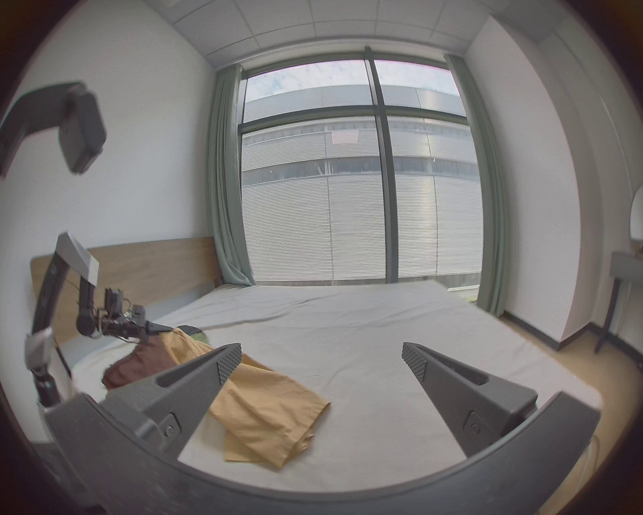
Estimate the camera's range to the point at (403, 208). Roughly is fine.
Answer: 4ft.
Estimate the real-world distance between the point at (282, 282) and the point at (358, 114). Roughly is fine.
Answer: 6ft.
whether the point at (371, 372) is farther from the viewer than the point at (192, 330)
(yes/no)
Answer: No.
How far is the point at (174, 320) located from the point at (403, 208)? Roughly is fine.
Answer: 6ft.
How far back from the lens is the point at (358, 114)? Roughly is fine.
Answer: 4ft.
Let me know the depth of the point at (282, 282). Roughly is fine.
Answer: 5ft.
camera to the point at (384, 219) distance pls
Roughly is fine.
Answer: 5ft.
